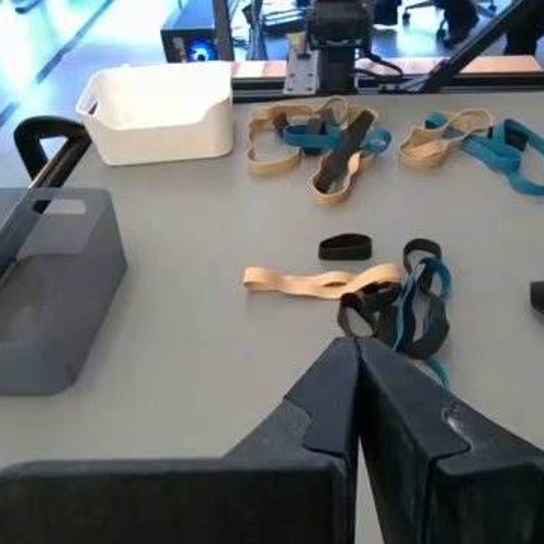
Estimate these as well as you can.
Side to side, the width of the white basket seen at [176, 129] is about 7.3 in.
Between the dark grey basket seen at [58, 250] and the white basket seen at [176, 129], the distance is 8.5 in.
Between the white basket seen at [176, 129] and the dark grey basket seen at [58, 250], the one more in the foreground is the dark grey basket.
